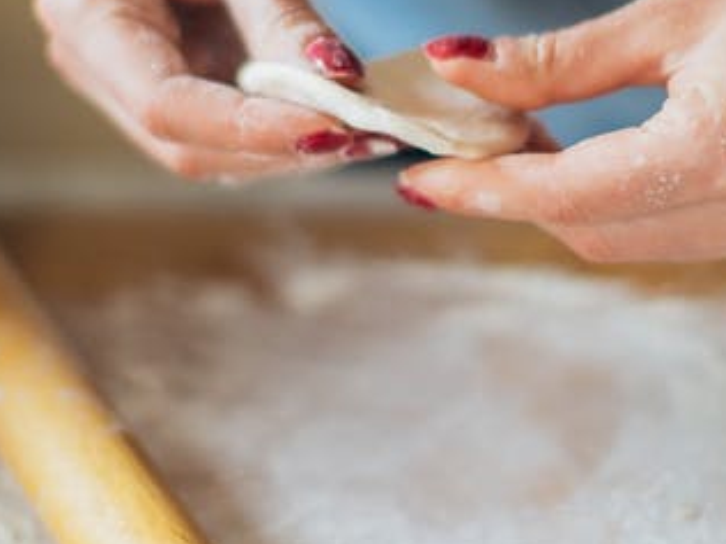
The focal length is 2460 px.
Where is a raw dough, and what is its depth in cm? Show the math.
Pixel: (398, 104)
Edges: (240, 70), (527, 134)
Span in the image = √((527 - 240)² + (134 - 70)²) = 294 px
Actual span ≈ 7.5 cm
Depth = focal length · actual span / span in the image = 2460 · 7.5 / 294 = 62.8 cm
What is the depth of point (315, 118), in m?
0.62
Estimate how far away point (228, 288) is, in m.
0.78
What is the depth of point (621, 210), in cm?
60.3
